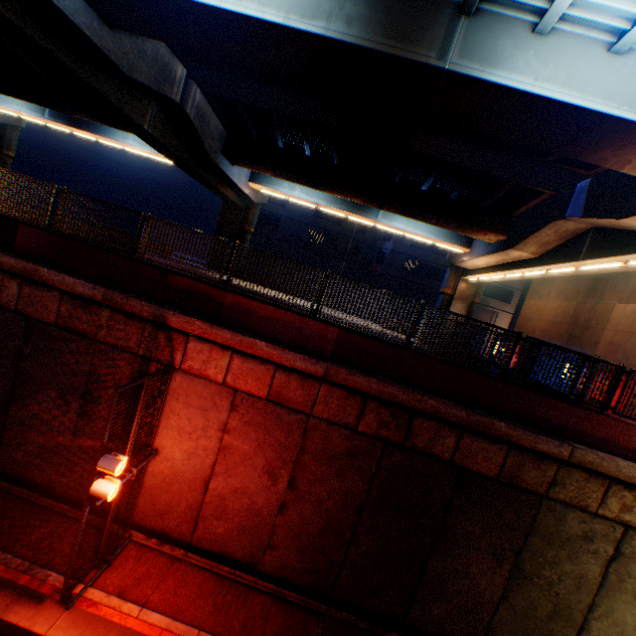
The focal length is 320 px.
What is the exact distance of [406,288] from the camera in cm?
4016

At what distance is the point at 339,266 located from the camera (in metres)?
40.2

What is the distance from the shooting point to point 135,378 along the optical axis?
334 inches

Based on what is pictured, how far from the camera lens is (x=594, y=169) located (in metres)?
12.0

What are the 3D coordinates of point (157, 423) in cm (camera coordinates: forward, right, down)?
(842, -425, 280)

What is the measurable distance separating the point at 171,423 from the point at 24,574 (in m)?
4.11

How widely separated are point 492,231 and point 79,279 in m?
19.6

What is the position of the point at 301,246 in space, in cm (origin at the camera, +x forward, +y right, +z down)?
(4038, -208, -902)

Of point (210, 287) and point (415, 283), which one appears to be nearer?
point (210, 287)

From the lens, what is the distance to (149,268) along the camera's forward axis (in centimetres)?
838

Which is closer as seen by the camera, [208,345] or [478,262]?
[208,345]

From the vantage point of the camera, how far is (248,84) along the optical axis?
614 inches

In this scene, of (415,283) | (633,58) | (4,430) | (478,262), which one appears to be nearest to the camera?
(633,58)

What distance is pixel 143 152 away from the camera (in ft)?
85.6

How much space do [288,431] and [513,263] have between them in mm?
18179

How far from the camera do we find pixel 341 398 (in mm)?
7996

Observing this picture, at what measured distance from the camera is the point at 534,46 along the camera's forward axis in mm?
7465

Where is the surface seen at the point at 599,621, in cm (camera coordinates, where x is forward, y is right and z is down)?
(790, 700, 754)

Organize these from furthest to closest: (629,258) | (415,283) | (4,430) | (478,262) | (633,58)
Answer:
(415,283) → (478,262) → (629,258) → (4,430) → (633,58)

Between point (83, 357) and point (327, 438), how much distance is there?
6859mm

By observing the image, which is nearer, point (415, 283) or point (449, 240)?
point (449, 240)

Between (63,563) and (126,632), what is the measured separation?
234 cm

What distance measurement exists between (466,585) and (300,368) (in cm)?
703
